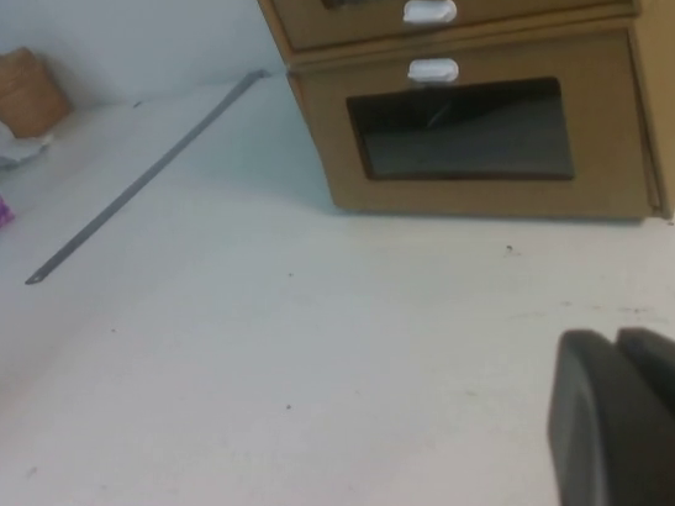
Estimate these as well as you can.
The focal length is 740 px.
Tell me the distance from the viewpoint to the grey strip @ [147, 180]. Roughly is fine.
Approx. 952 mm
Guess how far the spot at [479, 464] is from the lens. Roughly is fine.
Approx. 389 mm
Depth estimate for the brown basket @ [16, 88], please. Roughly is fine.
Approx. 1333 mm
